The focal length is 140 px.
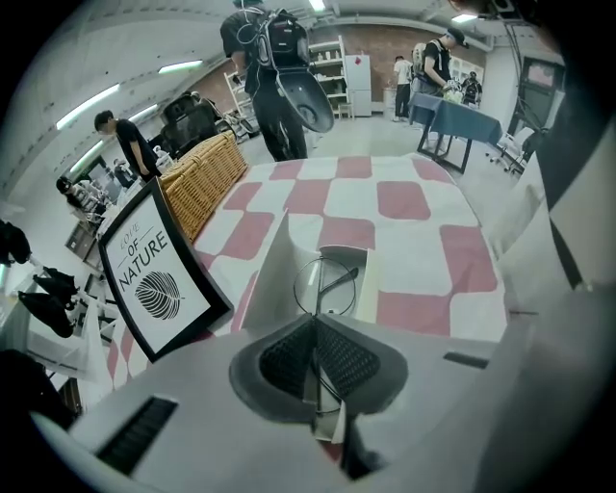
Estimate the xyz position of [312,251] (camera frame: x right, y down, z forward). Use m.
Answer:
(0.003, 0.009, 0.167)

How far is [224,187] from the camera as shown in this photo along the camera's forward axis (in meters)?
0.272

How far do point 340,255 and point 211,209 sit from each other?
0.837ft

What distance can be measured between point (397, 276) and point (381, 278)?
0.056 feet

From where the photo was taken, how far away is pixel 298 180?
253 mm

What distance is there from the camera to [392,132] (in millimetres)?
2010

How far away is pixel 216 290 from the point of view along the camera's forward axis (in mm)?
132

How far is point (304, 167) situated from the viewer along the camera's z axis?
277mm

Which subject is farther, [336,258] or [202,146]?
[202,146]

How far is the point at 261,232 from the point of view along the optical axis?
0.653ft

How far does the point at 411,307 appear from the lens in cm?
11.1

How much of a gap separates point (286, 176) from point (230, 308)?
24.5 cm

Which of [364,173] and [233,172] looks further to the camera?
[233,172]

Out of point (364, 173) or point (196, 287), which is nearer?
point (196, 287)

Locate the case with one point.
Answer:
(280,270)

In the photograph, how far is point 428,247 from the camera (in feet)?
0.447

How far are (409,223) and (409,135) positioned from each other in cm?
299.0

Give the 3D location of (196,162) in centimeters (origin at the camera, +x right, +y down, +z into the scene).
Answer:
(-19.9, -14.4, 19.7)
